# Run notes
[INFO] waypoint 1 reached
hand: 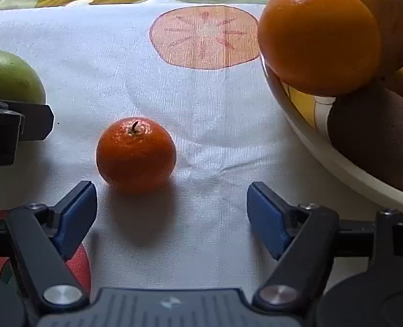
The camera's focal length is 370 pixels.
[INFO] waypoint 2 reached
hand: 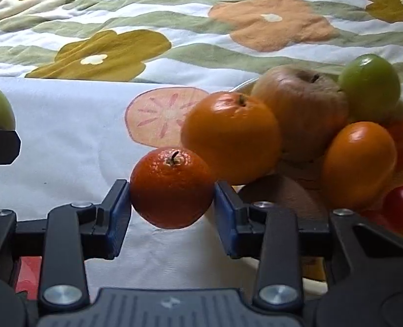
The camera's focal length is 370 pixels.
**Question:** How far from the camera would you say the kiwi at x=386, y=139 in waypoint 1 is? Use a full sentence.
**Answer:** The scene depth at the kiwi at x=386, y=139 in waypoint 1 is 14.9cm.

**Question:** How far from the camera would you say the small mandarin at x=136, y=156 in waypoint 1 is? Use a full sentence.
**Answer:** The scene depth at the small mandarin at x=136, y=156 in waypoint 1 is 16.0cm.

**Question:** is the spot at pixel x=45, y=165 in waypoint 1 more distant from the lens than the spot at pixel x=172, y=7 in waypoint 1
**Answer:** no

